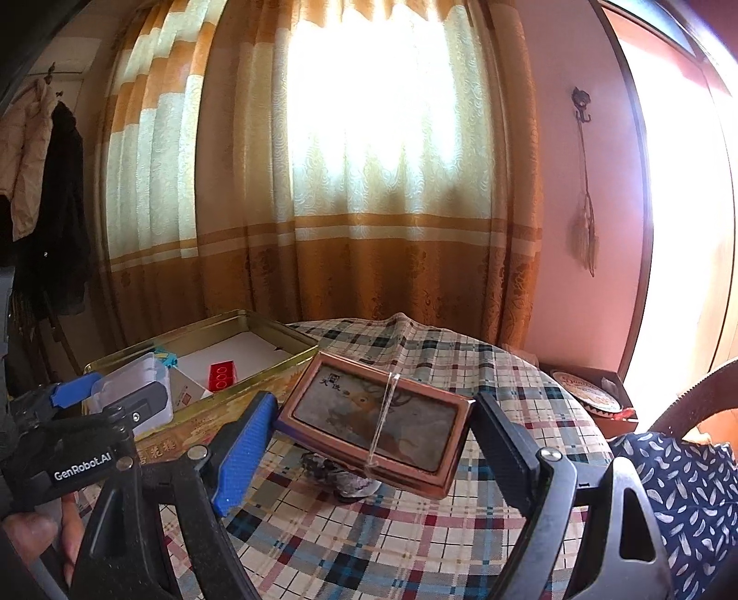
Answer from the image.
far object the surface at (425,168) vs the surface at (501,361): surface at (425,168)
distance the surface at (268,225) to the surface at (599,249) (mm): 995
the surface at (381,292) distance from lens (mm): 747
line length the surface at (430,218) to the surface at (381,292) (mm): 233
3D distance between the surface at (425,168) and the surface at (501,361) (mm): 488
the surface at (446,96) range from camera (mm): 561
